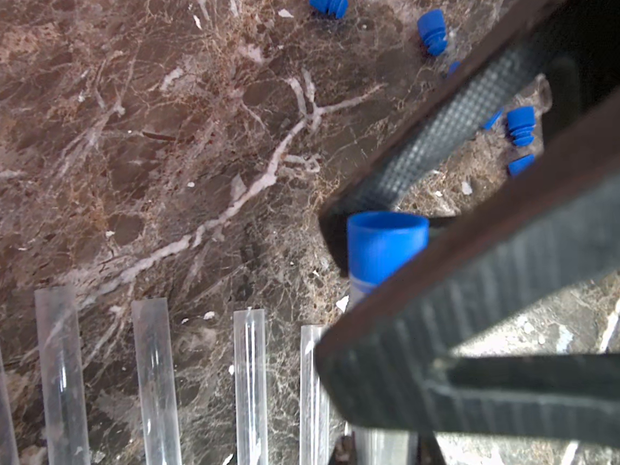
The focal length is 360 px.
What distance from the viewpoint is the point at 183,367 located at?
0.202 metres

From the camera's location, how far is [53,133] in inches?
8.70

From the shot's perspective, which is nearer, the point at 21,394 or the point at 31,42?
the point at 21,394

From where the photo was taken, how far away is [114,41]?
22.7 cm

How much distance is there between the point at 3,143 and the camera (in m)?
0.221

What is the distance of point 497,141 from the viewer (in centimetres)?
21.1

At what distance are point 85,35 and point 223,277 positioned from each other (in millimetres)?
145

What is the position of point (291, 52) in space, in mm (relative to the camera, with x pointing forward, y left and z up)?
(224, 8, 99)

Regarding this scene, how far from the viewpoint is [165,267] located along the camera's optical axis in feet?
0.685

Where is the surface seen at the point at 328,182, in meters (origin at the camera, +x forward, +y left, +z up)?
(0.212, -0.013, 0.027)

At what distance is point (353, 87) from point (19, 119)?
0.577ft

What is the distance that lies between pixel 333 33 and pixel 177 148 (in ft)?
0.361

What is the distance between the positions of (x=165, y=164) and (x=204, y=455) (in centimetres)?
14.4

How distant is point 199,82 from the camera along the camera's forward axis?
223 millimetres

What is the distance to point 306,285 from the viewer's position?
0.205 meters

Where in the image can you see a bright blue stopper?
[387,252]
